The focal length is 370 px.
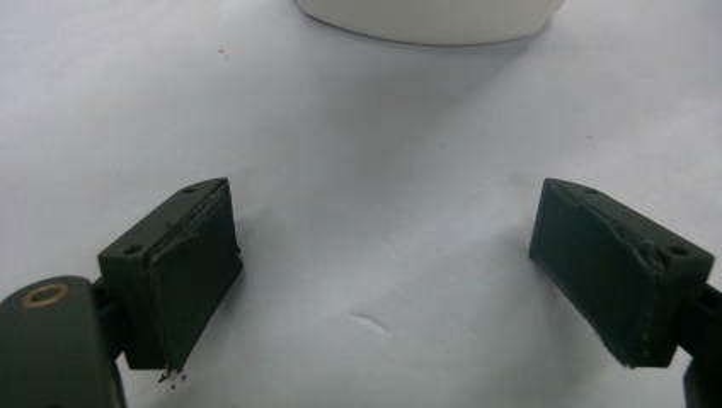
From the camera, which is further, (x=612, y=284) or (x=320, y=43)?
(x=320, y=43)

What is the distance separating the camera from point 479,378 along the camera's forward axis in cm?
8.9

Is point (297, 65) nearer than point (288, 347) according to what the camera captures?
No

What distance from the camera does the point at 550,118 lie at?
0.399 feet

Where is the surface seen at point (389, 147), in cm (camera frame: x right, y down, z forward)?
(0.9, -1.8, 11.6)

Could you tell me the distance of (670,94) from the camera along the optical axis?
0.414 feet

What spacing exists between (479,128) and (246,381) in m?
0.099

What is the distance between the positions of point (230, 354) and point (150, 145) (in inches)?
2.74

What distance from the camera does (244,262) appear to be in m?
0.100

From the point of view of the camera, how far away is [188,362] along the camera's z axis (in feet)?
0.295

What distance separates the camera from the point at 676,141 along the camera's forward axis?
0.118 m

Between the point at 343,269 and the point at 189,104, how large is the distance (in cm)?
7.6

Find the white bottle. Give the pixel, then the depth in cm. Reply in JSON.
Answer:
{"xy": [431, 19], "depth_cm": 12.8}

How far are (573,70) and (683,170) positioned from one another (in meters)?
0.048

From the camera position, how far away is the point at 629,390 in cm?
8.5

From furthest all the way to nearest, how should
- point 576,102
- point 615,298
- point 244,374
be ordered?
point 576,102 → point 244,374 → point 615,298

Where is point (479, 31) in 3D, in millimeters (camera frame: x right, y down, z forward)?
(42, -62, 132)

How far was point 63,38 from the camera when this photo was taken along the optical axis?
5.27 inches
